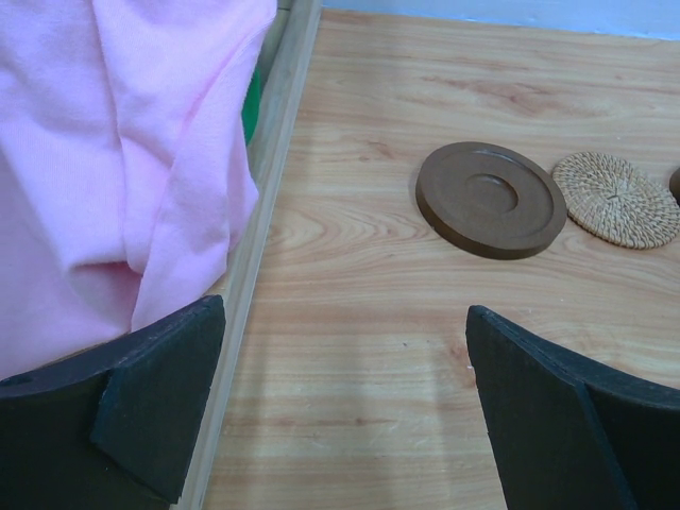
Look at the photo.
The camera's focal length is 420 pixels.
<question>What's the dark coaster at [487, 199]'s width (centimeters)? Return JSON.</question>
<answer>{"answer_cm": 10.6}</answer>
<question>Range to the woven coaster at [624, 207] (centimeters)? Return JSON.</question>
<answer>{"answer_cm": 31.4}</answer>
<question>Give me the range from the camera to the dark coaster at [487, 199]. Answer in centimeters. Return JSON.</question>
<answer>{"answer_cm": 30.4}</answer>
